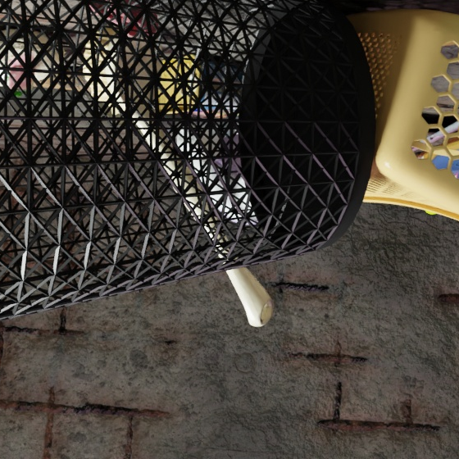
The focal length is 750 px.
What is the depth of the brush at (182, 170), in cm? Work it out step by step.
Edges: (87, 41), (273, 308)
Physical size across the view ≈ 26.2 cm
Size in pixels = √((273 − 87)² + (308 − 41)²) = 325 px
Distance from the camera = focal length × physical size ÷ size in pixels = 750 × 26.2 ÷ 325 = 60.5 cm
